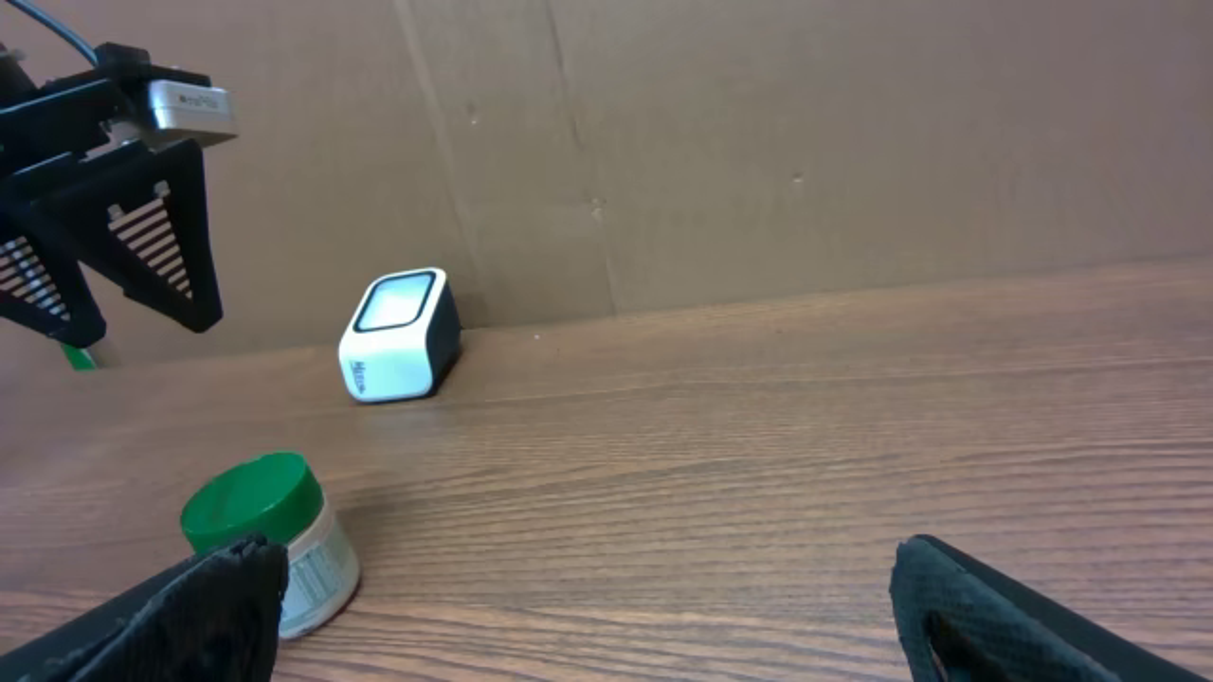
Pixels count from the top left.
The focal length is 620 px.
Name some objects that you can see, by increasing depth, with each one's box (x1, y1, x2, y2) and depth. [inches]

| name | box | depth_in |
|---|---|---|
| green lidded jar | [180, 451, 360, 638] | 12.5 |
| white cube device | [339, 269, 461, 402] | 22.0 |

